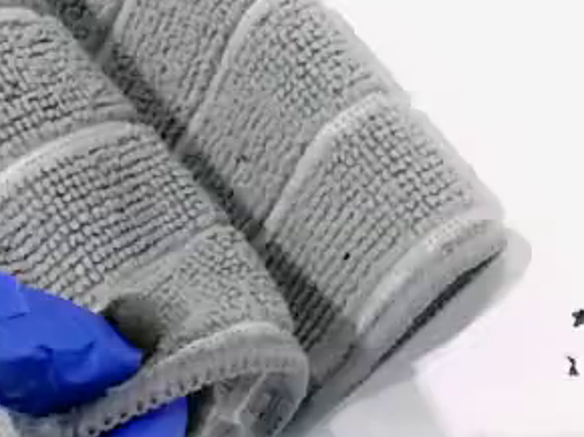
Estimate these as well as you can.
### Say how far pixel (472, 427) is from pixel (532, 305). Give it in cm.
2.7 centimetres.

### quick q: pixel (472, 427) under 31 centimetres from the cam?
Yes.

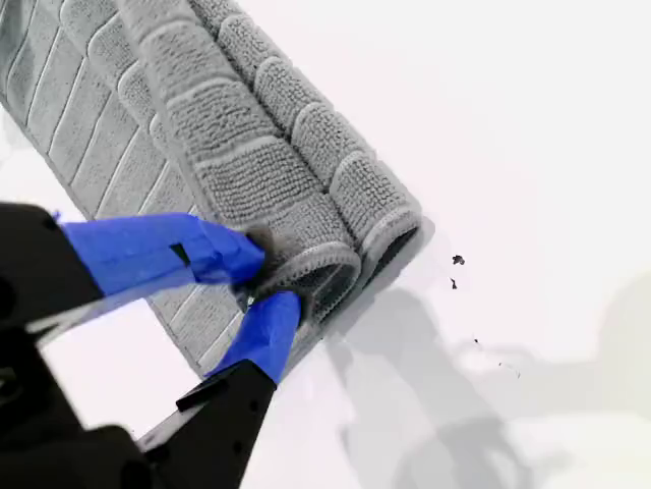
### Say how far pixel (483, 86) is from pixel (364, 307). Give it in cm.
9.1 centimetres.

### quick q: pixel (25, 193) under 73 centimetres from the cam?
Yes.

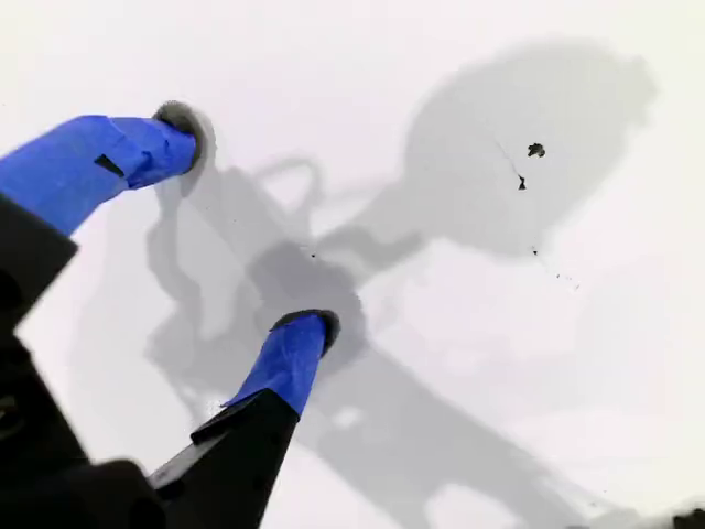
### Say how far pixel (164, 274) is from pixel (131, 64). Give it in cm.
5.9 centimetres.

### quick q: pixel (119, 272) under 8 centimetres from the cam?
No.

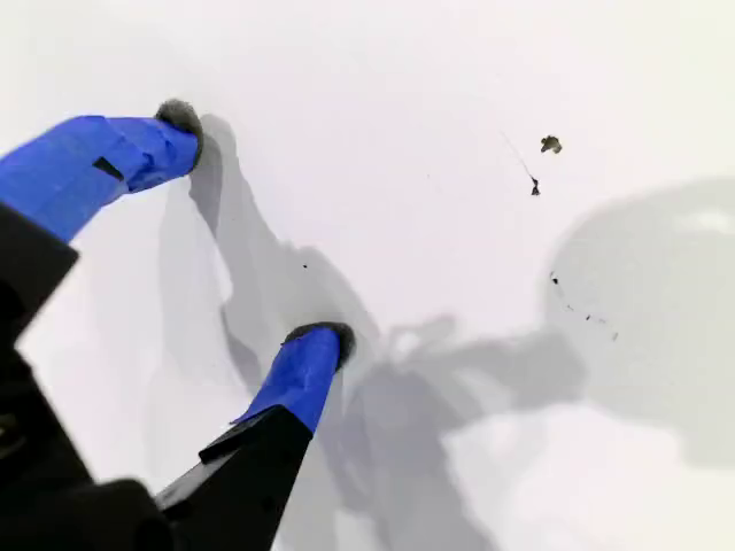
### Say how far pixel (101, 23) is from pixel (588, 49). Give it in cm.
14.2 centimetres.

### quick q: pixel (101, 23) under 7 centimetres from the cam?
No.

